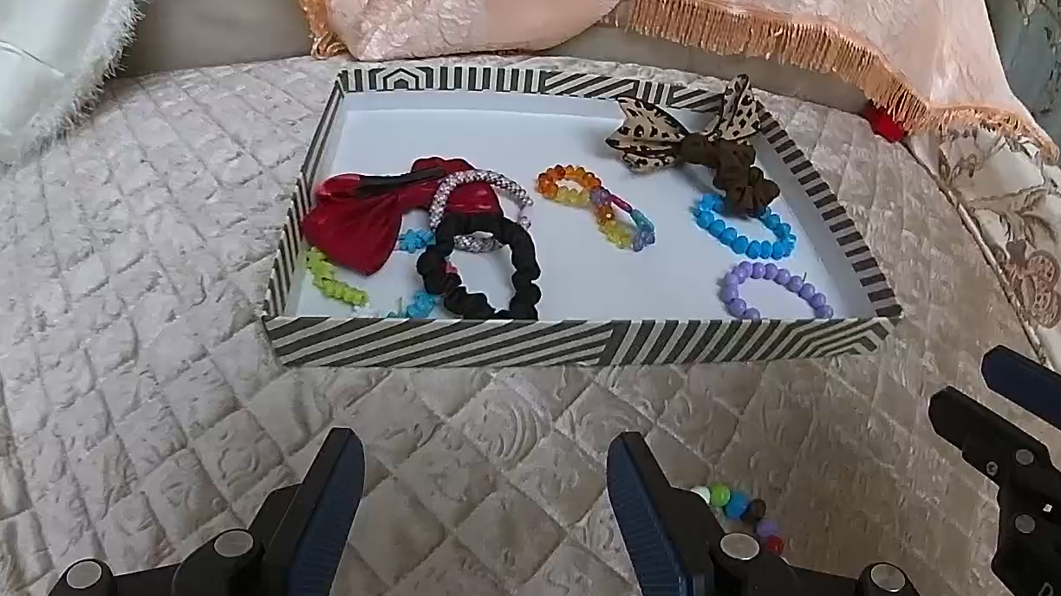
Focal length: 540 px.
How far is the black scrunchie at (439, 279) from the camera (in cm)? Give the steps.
Actual span ≈ 5.9 cm
Opposite edges: (416, 265), (538, 267)
Span in pixels = √((538 - 416)² + (267 - 265)²) = 122 px
Depth = focal length · actual span / span in pixels = 540 · 5.9 / 122 = 26.1 cm
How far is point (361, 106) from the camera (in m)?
0.36
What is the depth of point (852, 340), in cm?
24.2
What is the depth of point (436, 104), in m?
0.37
